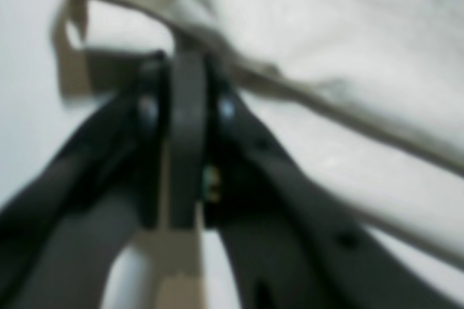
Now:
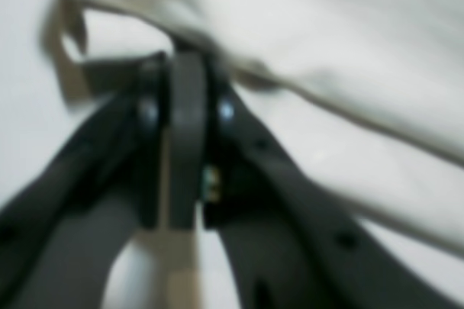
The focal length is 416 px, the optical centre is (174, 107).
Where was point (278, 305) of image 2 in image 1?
on the gripper
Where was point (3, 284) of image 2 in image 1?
on the gripper
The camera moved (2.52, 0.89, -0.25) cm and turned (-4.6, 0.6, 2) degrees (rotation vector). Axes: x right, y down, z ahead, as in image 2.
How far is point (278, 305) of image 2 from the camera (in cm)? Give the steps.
Same point in image 1: it moves with the camera, so can't triangulate
Depth: about 7.4 cm
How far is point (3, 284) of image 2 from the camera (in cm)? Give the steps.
Same point in image 1: it moves with the camera, so can't triangulate
Depth: about 5.4 cm
